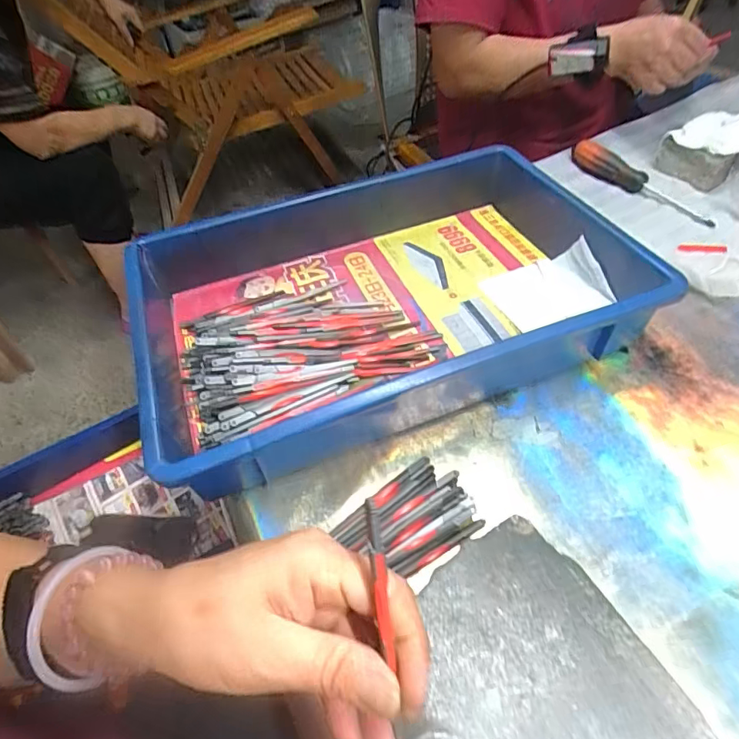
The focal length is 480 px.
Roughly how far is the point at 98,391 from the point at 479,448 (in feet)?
3.650

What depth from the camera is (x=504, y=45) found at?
25.01 inches

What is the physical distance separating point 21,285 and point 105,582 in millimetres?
1616

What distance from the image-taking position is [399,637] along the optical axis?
194 millimetres

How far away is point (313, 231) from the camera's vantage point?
1.745ft

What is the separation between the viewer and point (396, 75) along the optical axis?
2.179 meters

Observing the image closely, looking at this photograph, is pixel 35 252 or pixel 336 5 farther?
pixel 336 5

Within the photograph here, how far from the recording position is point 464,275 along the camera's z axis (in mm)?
513

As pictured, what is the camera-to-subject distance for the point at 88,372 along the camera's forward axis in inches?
49.28

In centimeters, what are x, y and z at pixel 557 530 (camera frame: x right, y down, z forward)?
(13.1, 11.3, 33.6)

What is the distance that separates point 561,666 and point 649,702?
0.039m

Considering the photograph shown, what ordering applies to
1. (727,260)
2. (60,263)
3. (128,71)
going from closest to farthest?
(727,260), (128,71), (60,263)

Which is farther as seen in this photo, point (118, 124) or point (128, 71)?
point (128, 71)

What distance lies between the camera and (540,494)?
0.353 metres

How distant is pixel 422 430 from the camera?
39.6 cm

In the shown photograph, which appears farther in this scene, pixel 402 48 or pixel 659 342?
pixel 402 48

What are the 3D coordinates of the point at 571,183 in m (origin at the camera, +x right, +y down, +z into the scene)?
(0.262, -0.241, 0.625)

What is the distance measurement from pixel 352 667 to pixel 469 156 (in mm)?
511

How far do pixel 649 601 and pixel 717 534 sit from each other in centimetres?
7.3

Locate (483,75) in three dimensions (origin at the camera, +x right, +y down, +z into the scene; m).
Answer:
(0.158, -0.410, 0.672)

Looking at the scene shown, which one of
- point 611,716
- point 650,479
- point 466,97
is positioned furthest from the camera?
point 466,97

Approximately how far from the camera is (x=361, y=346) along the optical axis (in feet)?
1.457

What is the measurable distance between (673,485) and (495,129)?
1.927ft
